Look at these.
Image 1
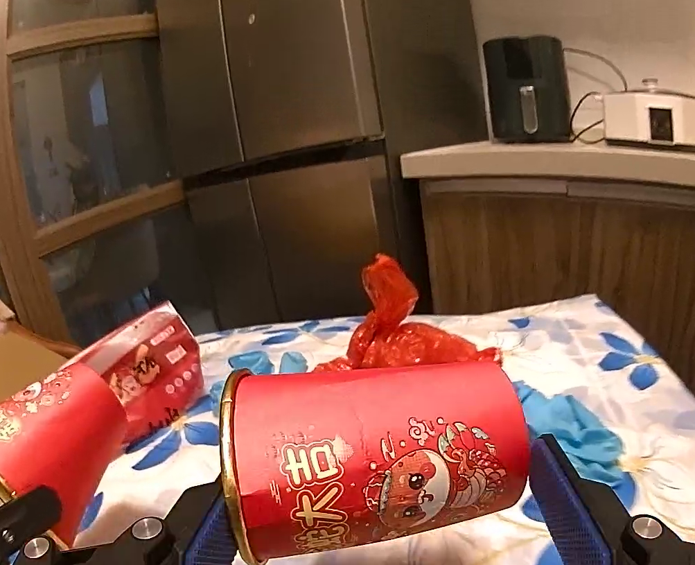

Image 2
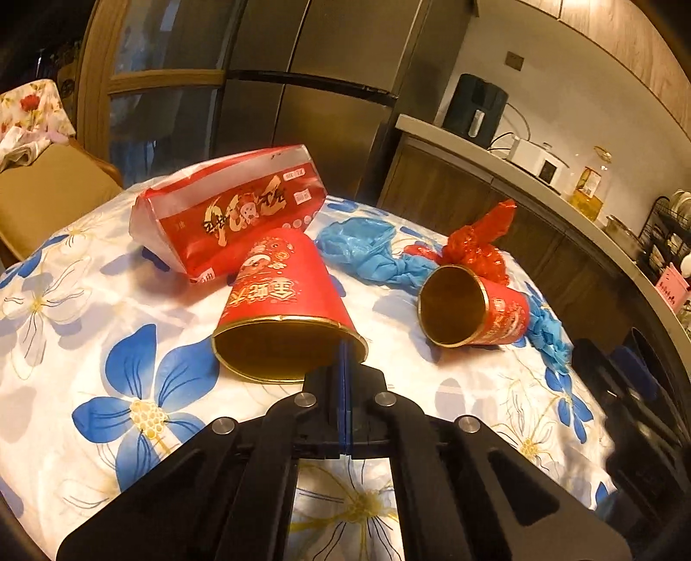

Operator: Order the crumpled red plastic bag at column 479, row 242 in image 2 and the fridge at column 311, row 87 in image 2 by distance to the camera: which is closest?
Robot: crumpled red plastic bag
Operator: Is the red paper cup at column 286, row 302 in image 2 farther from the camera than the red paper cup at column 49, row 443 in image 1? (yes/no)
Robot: no
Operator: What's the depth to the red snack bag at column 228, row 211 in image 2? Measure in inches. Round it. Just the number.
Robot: 7
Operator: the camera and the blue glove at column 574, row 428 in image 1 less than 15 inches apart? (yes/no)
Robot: yes
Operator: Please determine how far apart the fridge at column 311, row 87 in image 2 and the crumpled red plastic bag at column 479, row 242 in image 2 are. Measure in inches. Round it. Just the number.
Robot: 28
